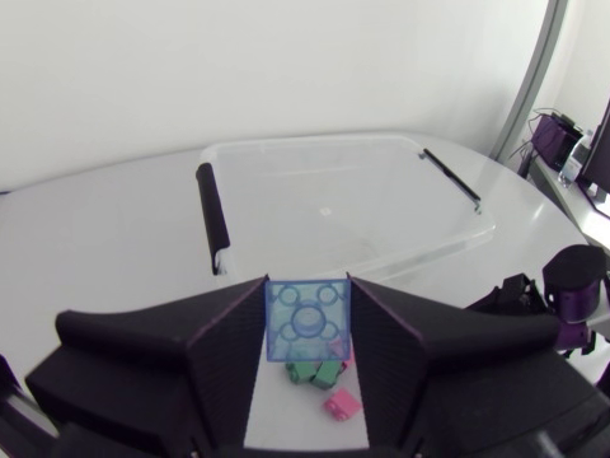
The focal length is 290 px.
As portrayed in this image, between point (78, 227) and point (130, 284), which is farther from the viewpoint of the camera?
point (78, 227)

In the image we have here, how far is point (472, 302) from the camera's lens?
0.404 meters

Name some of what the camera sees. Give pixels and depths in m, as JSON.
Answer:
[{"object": "blue brick", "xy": [308, 326], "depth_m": 0.099}]

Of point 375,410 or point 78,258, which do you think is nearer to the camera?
point 375,410

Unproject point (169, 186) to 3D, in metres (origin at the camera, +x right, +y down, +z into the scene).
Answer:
(-0.251, -0.076, 0.489)

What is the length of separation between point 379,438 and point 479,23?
1.110 m

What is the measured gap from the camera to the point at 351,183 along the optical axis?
1.270 feet

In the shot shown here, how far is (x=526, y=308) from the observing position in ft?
0.712

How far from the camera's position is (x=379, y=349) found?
0.226ft

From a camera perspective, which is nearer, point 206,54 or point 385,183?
point 385,183

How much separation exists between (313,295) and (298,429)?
0.809ft

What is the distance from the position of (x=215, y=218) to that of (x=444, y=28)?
2.831 ft

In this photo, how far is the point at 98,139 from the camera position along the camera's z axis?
460 mm

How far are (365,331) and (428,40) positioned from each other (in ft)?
2.841

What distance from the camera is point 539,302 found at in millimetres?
222

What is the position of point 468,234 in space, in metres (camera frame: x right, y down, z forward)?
(0.153, 0.008, 0.240)

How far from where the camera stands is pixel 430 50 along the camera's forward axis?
67.2 centimetres

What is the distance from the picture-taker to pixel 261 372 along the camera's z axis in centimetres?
29.7
